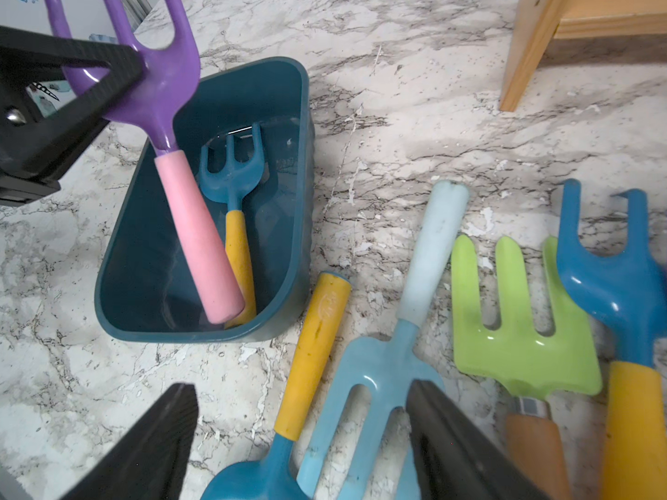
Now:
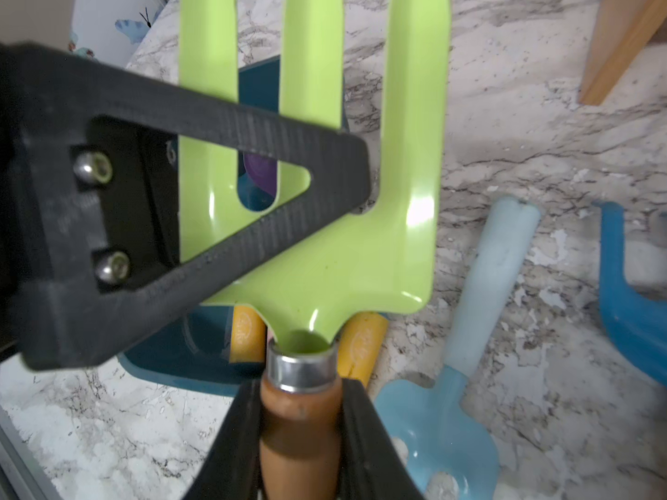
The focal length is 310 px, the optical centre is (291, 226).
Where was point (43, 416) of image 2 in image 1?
[7, 416]
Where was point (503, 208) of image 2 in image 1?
[440, 188]
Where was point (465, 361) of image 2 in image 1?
[414, 312]
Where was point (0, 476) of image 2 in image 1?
out of view
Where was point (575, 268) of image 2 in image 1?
[499, 237]
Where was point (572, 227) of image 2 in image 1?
[496, 205]
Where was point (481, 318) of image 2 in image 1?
[427, 278]
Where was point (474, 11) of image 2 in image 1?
[418, 37]
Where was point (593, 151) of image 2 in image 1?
[510, 146]
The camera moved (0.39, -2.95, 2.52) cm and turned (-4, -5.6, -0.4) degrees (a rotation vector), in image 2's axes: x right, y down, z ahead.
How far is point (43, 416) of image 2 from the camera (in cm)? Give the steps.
In image 1: (7, 416)
Lens distortion: small, but non-square pixels can throw off triangulation
Depth by eye: about 30.3 cm
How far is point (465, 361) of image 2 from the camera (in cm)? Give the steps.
In image 1: (414, 312)
Lens distortion: small, but non-square pixels can throw off triangulation
Depth by eye: about 17.0 cm
